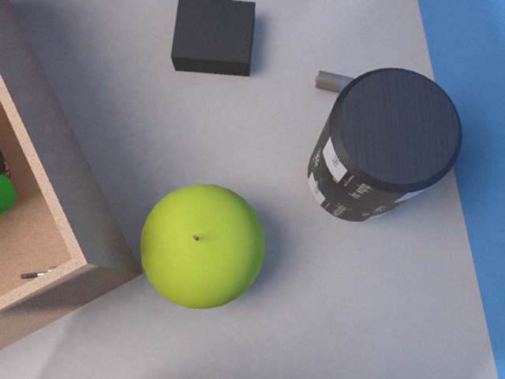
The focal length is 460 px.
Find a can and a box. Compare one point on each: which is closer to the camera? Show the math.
Can: at (383, 144), depth ≈ 25.2 cm
Box: at (214, 36), depth ≈ 36.0 cm
Depths: 25.2 < 36.0
Closer to the camera: can
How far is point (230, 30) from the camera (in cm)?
36.2
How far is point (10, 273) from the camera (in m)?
0.340
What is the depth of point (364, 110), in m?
0.256
